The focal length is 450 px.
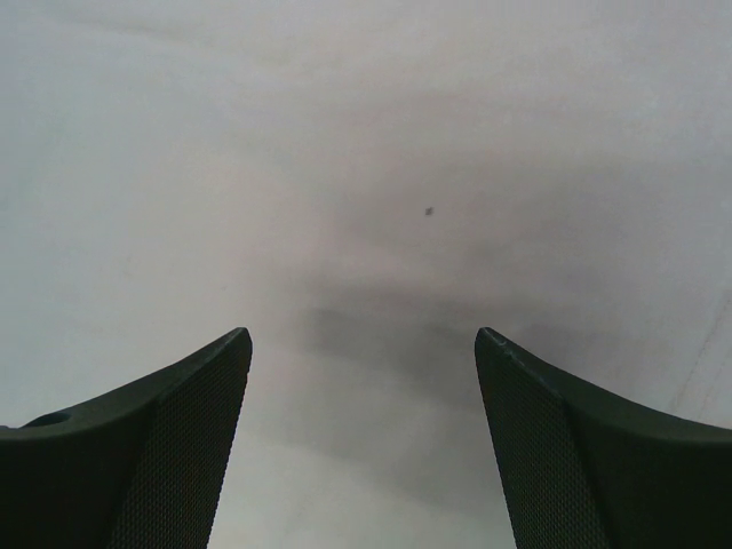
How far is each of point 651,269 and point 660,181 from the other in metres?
0.029

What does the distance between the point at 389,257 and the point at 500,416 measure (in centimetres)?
7.9

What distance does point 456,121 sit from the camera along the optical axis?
16.6 cm

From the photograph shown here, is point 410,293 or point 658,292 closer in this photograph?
point 658,292

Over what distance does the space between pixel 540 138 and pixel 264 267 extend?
0.408 ft

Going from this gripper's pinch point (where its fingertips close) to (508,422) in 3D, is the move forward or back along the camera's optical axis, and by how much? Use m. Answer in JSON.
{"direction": "back", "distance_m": 0.033}

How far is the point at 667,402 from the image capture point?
0.151 m

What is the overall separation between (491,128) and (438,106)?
0.071ft

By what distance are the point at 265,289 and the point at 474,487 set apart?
0.397ft

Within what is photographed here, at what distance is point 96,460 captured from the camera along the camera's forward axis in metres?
0.065

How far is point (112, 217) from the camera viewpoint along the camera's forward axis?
0.234m

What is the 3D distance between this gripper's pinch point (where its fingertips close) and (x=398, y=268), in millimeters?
41

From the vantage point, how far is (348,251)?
0.614 ft

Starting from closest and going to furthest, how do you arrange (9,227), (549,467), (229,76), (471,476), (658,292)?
(549,467)
(658,292)
(471,476)
(229,76)
(9,227)

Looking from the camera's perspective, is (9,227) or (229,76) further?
(9,227)

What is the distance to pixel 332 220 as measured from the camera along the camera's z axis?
0.188m

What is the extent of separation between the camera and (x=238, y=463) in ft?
0.726

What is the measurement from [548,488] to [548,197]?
10.2 cm

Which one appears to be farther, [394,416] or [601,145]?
[394,416]

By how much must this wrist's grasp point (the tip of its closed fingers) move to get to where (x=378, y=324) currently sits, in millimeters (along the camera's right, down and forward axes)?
(6, -1, 37)

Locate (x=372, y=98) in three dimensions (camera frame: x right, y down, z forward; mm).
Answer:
(2, -71, 177)

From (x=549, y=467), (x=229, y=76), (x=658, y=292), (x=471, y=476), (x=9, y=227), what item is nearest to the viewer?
(x=549, y=467)

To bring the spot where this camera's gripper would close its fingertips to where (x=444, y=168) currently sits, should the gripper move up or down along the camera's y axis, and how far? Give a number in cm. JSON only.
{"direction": "up", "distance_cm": 6.1}

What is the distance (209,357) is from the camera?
113 mm

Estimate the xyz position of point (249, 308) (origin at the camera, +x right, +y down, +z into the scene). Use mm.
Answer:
(-54, 13, 208)

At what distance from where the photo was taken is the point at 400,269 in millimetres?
180

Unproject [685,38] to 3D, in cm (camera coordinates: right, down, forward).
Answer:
(9.9, -7.5, 13.8)
